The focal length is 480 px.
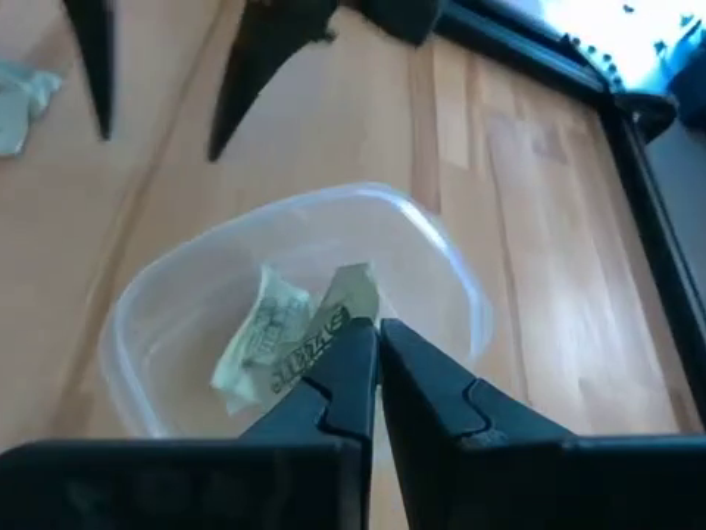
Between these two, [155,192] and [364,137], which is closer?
[155,192]

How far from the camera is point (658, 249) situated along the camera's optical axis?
36.5 cm

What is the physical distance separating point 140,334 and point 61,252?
0.05m

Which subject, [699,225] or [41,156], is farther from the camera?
[699,225]

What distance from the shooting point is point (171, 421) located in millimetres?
177

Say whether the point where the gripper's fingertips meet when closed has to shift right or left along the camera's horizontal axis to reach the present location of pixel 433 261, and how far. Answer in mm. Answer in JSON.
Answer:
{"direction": "right", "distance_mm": 30}

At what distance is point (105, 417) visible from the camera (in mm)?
169

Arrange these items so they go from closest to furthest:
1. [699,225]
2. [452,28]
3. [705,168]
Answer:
[452,28], [699,225], [705,168]

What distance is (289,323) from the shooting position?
0.20m

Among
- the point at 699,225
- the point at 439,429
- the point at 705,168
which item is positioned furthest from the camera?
the point at 705,168

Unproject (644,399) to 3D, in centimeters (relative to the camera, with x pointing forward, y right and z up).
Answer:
(29.0, 17.5, -8.1)

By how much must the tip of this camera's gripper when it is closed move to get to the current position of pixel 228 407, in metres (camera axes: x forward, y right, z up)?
(0.077, -0.056, -0.037)

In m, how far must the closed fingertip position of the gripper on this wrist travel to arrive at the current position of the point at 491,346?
0.17

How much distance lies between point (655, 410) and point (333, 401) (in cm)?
29.5

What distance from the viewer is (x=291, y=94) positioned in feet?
0.97

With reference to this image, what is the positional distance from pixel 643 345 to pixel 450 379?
0.30 metres

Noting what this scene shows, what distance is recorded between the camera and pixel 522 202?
339mm

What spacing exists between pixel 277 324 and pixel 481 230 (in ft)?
0.53

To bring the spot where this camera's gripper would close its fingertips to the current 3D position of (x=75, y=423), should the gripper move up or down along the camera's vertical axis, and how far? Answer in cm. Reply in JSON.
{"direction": "down", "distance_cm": 3.7}

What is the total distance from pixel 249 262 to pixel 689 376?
0.29 m

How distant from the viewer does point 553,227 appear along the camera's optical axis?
0.34 meters

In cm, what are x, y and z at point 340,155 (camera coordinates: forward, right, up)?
(28.8, -0.8, 6.6)

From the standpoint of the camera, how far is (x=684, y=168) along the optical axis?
251.8cm

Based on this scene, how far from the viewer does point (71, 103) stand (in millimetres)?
228

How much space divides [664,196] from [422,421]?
1.358 ft

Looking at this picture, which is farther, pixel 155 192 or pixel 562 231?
pixel 562 231

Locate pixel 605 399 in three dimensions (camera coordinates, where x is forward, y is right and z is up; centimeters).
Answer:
(27.6, 14.4, -7.7)
